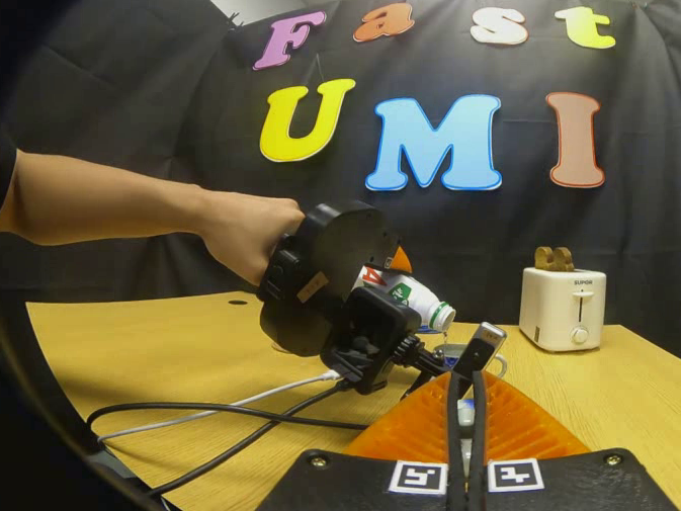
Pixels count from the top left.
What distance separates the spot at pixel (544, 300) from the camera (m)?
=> about 0.471 m
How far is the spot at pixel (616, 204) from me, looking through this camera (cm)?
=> about 56.8 cm
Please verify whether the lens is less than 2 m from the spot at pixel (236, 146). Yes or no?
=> yes
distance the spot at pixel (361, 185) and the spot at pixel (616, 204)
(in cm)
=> about 69.0 cm
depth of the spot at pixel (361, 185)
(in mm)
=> about 855 mm
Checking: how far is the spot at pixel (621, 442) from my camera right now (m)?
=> about 0.152 m
